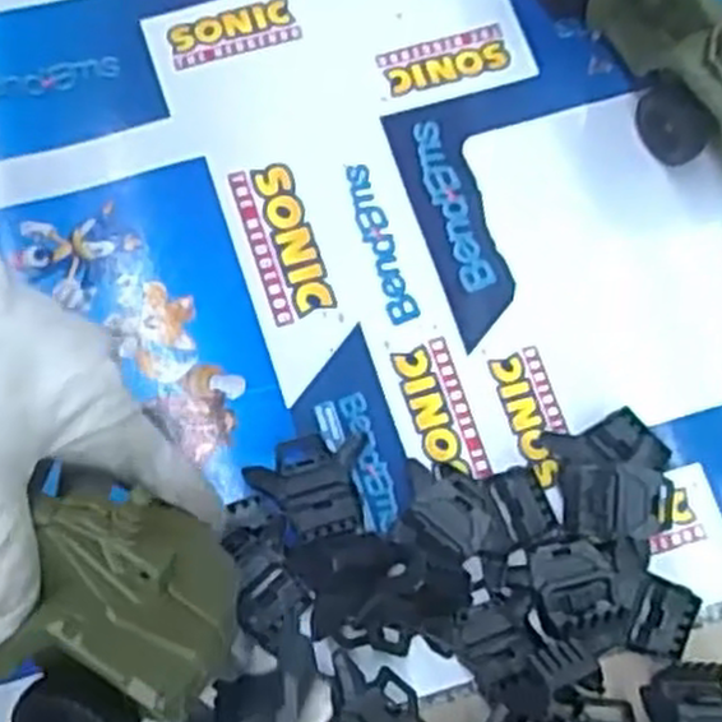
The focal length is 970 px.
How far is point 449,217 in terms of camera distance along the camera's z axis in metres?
0.589

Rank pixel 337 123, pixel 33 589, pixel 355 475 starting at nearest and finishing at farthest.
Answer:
pixel 33 589
pixel 355 475
pixel 337 123

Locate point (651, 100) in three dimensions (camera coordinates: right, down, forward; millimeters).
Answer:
(158, -144, 588)

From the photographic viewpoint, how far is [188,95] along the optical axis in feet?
1.919

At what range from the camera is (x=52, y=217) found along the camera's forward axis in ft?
1.797

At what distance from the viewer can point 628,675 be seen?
0.533m

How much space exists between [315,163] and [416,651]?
0.283 meters

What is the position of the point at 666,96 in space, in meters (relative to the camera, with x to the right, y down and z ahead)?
(0.165, -0.145, 0.586)

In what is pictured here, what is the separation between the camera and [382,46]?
0.610 metres

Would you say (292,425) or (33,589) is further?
(292,425)

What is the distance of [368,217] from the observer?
579 mm

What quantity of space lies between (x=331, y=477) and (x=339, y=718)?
0.126 m

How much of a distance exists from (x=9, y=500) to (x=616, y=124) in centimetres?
45.4

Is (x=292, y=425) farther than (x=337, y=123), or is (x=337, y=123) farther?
(x=337, y=123)

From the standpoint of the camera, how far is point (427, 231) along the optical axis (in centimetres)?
58.3

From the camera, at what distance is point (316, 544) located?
50.3cm

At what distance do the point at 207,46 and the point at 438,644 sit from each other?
0.373 meters

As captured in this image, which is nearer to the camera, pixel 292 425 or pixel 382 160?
pixel 292 425

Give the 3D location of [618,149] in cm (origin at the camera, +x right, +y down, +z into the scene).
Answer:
(14.7, -12.3, 61.4)

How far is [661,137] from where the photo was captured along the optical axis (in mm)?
594

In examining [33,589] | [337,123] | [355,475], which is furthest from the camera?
[337,123]

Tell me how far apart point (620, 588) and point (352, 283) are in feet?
0.715

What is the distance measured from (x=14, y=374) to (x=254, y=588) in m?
0.238
